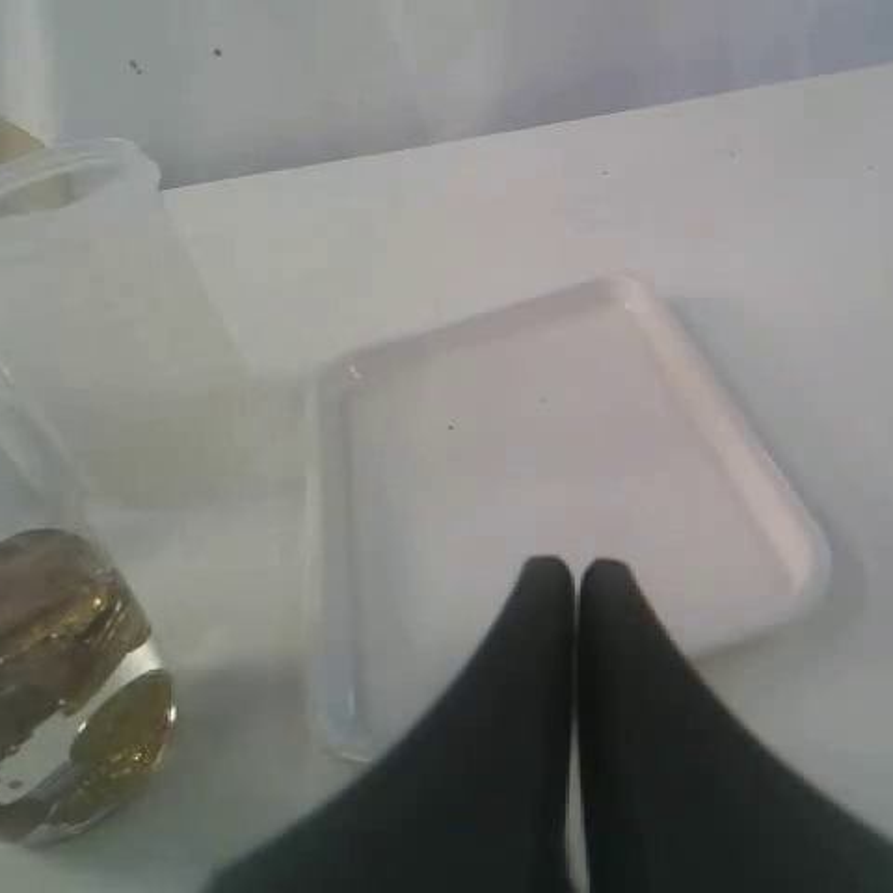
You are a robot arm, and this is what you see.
Is a left pan the correct fix for the measuring cup being off-centre? Answer: Yes
If the gripper pushed the measuring cup sideways away from itself, which way would the measuring cup slide, right or left, from the camera's view? Answer: Left
